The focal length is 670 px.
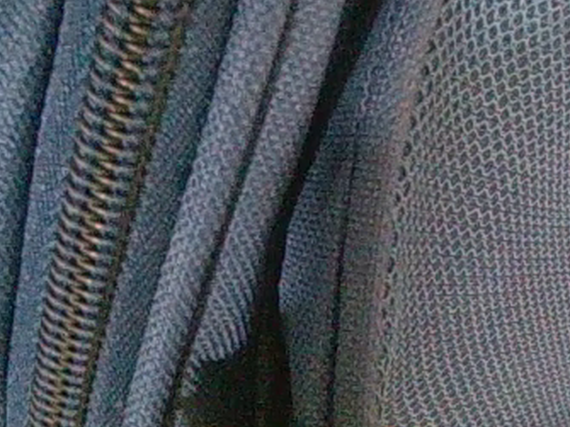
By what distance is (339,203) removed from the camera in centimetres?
7.6

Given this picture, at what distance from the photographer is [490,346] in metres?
0.116

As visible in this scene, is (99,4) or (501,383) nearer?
(99,4)

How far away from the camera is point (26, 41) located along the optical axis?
0.077 m

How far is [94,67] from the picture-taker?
0.242 feet

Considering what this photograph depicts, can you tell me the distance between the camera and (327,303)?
0.247 feet

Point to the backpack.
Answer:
(519, 199)

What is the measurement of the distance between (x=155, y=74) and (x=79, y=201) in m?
0.018

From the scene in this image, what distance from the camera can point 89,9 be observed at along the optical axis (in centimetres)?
7.3

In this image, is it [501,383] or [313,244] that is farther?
[501,383]

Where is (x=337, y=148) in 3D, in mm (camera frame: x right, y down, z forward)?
(6, -7, 77)

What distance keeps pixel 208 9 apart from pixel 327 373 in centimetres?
4.2

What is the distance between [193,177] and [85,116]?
0.045 feet

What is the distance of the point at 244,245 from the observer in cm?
8.2

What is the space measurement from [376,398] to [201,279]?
25 mm

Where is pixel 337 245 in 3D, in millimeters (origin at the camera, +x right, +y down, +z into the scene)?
(6, 4, 75)

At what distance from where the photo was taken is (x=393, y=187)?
0.076 meters
